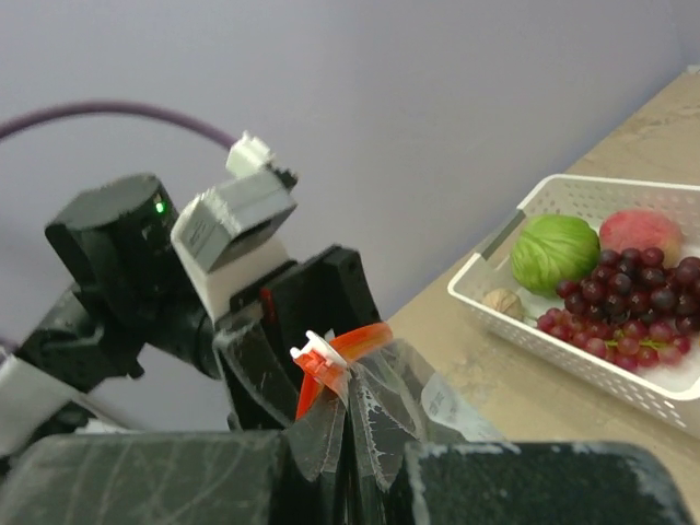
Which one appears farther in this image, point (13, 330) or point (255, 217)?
point (13, 330)

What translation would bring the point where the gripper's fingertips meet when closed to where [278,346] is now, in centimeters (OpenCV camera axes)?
(-3.6, 0.5, 9.8)

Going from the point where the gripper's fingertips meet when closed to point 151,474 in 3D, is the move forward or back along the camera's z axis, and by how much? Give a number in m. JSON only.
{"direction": "back", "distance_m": 0.114}

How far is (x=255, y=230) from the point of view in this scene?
214 mm

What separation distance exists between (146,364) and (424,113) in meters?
0.552

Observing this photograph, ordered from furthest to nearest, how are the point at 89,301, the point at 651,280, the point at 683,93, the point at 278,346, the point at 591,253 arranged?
the point at 683,93
the point at 591,253
the point at 651,280
the point at 89,301
the point at 278,346

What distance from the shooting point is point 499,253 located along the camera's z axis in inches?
23.29

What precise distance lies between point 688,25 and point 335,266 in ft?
2.461

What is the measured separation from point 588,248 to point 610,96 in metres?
0.355

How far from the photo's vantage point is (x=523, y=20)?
2.138ft

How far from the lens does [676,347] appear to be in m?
0.424

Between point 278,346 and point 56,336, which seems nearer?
point 278,346

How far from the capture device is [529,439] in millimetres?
469

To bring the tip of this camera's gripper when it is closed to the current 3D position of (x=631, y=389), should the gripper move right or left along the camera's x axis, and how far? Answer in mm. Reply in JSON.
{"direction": "right", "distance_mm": 237}

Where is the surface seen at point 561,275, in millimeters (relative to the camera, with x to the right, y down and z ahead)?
(231, 14, 513)

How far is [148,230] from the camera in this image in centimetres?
25.8

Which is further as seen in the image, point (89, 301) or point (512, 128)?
point (512, 128)

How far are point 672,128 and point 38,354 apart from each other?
77.5cm

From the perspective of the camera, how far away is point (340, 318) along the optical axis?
10.77 inches

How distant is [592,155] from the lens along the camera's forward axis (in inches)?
28.20

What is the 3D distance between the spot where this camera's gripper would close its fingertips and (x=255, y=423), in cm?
10.7

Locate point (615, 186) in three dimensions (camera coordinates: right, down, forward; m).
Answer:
(0.298, -0.085, 0.528)

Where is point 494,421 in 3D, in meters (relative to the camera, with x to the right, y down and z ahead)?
(0.156, 0.172, 0.507)

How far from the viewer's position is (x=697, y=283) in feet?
1.371

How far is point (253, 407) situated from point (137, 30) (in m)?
0.505

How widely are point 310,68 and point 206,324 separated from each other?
0.445 m

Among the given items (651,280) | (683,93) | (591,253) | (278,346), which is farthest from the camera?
(683,93)
